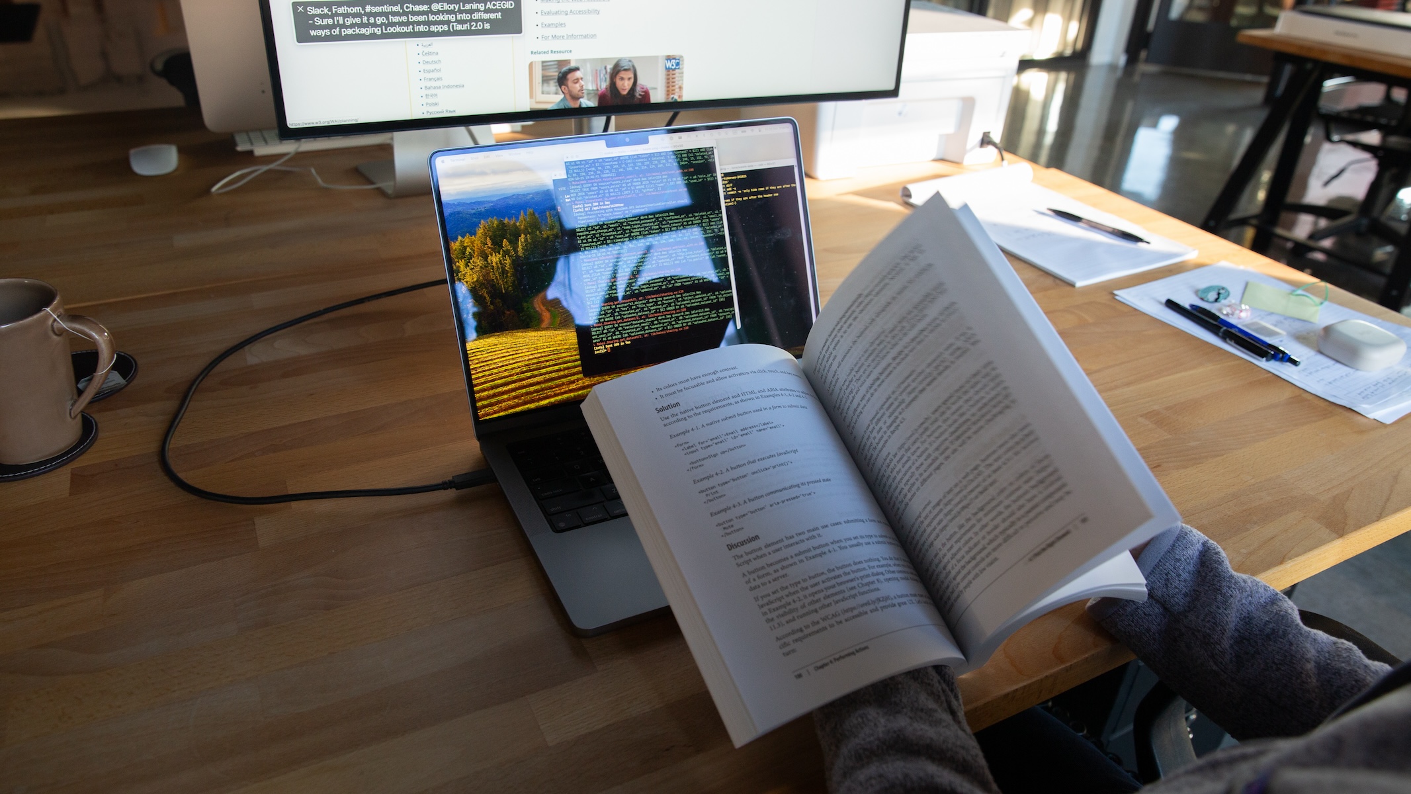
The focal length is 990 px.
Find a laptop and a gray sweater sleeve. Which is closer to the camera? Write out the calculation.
Laptop: pixel (608, 309), depth ≈ 74.6 cm
Gray sweater sleeve: pixel (1234, 642), depth ≈ 58.2 cm
Depths: 58.2 < 74.6
Closer to the camera: gray sweater sleeve
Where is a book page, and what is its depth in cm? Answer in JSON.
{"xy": [977, 426], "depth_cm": 51.9}
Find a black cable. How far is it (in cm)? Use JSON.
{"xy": [306, 495], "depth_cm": 69.1}
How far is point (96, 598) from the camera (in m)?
0.609
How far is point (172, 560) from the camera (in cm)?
63.8
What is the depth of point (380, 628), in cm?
59.6
